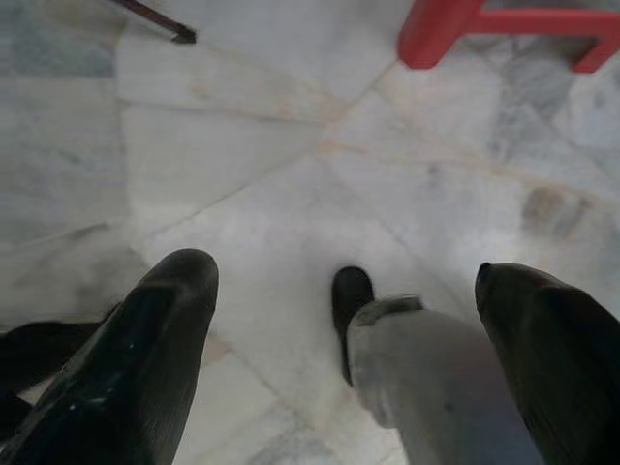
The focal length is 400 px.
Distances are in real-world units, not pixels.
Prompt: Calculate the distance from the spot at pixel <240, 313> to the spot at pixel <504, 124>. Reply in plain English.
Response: The distance of the spot at pixel <240, 313> from the spot at pixel <504, 124> is about 52.7 centimeters.

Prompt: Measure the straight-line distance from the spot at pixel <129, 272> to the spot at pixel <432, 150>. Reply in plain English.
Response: The spot at pixel <129, 272> and the spot at pixel <432, 150> sit about 52.6 centimeters from each other.

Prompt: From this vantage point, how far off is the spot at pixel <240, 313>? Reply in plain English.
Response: The camera is separated from the spot at pixel <240, 313> by 62.6 centimeters.

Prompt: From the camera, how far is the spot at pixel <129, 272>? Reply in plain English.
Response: The spot at pixel <129, 272> has a depth from the camera of 62.8 centimeters.

